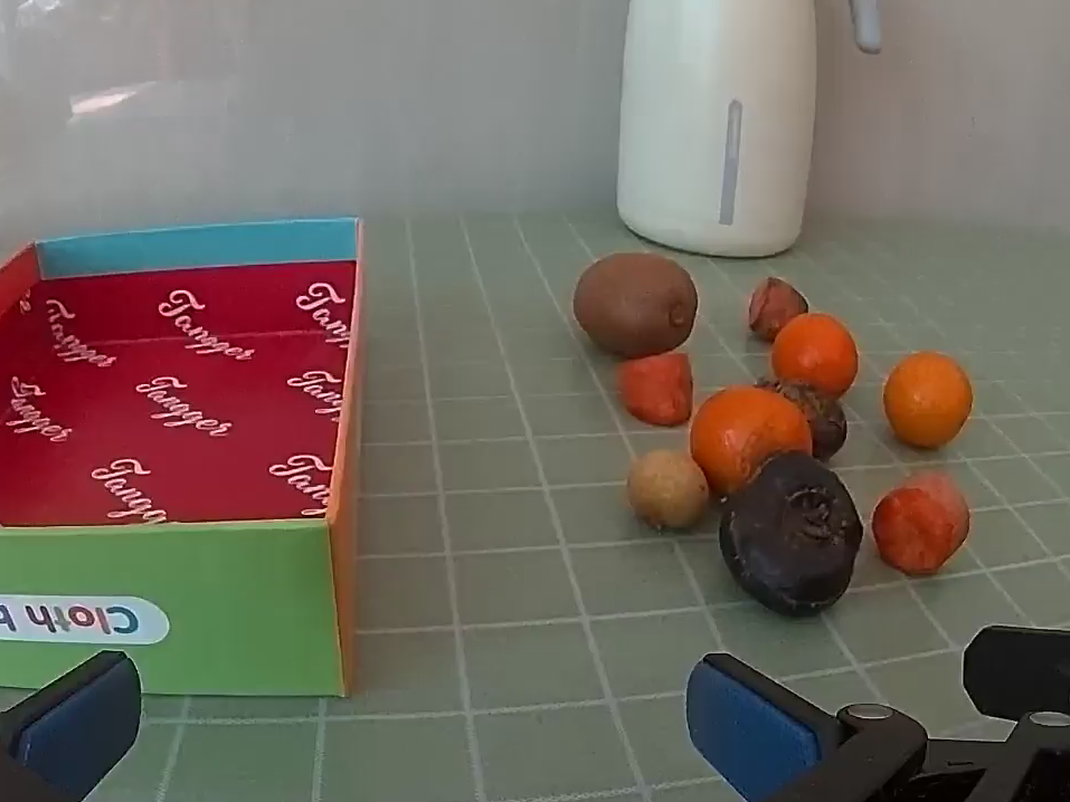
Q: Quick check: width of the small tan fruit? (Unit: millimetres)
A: Looks like 27 millimetres.
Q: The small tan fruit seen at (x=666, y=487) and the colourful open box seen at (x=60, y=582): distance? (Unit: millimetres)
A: The distance is about 177 millimetres.
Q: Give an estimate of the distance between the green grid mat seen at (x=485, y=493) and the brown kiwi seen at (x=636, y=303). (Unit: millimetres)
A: Looks like 121 millimetres.
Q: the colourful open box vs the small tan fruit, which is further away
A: The small tan fruit, it's more distant.
